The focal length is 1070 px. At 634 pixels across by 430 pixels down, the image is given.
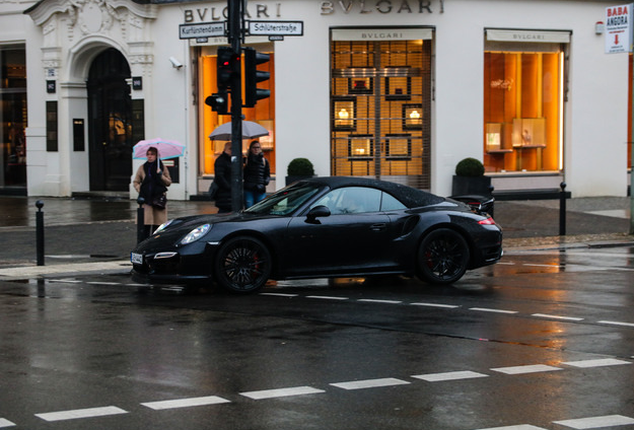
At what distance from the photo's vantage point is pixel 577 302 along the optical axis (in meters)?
11.3

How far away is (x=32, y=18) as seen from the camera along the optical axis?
28643 mm

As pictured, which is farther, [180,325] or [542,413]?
[180,325]

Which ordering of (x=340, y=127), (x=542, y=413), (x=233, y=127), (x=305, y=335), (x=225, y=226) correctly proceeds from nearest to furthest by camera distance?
(x=542, y=413) < (x=305, y=335) < (x=225, y=226) < (x=233, y=127) < (x=340, y=127)

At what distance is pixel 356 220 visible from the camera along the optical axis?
41.4 feet

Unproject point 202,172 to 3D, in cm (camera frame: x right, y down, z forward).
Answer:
(-290, -107, 2709)

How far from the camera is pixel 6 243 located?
712 inches

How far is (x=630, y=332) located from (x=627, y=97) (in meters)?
19.2

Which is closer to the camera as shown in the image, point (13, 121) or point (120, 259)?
point (120, 259)

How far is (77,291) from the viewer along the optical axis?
12.6 m

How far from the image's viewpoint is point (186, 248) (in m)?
12.0

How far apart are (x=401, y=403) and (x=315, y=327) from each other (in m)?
3.03

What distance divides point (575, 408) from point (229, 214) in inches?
273

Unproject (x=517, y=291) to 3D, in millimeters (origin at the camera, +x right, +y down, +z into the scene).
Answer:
(2307, 880, 12302)

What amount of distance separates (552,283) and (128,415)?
7.65 meters

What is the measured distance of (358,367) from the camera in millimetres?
7965

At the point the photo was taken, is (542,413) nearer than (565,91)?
Yes

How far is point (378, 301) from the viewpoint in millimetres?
11524

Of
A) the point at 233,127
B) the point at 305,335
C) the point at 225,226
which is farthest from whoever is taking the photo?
the point at 233,127

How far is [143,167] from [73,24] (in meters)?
12.9

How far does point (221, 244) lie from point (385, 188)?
7.41ft

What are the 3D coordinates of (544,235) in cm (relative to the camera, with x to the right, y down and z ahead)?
(409, 37, 1929)

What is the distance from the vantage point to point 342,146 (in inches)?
1018
